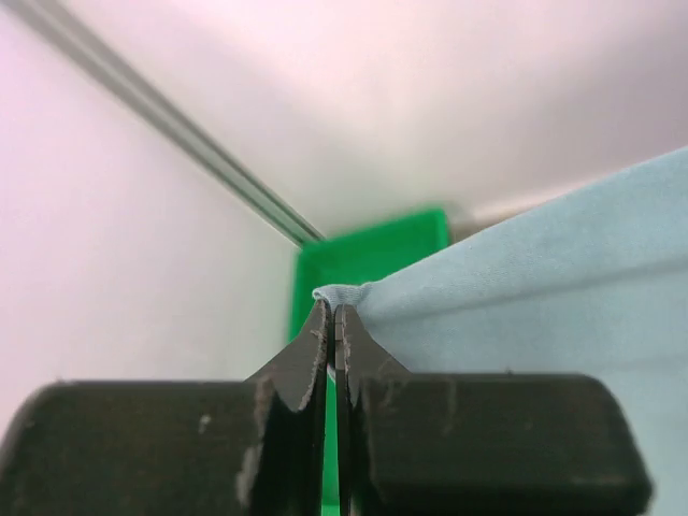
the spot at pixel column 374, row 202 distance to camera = 61.2 centimetres
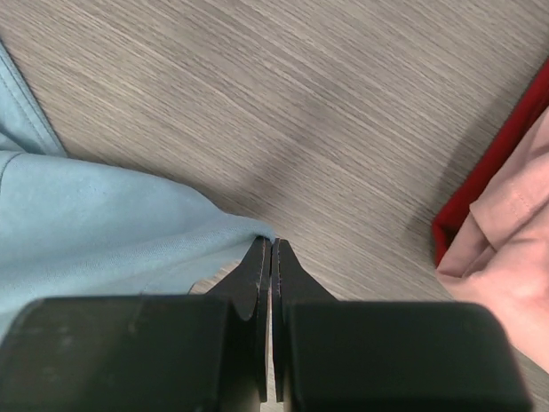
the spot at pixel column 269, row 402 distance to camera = 10.6 centimetres
